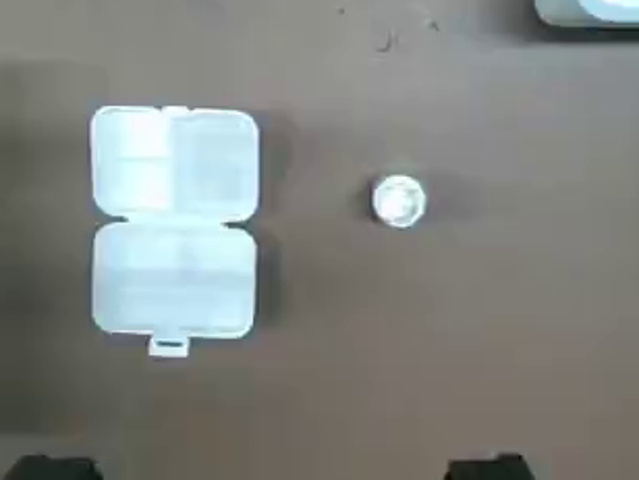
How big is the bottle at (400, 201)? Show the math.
Actual size ≈ 3.4 cm
Edges: (372, 201), (426, 201)
Size in pixels = 426 − 372 = 54 px
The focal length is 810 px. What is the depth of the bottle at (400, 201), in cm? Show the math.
Depth = focal length × actual size / size in pixels = 810 × 3.4 / 54 = 51.0 cm
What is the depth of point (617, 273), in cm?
55.4
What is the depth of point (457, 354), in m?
0.568
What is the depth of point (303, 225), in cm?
55.5
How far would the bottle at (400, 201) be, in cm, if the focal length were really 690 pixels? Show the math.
Depth = focal length × actual size / size in pixels = 690 × 3.4 / 54 = 43.4 cm
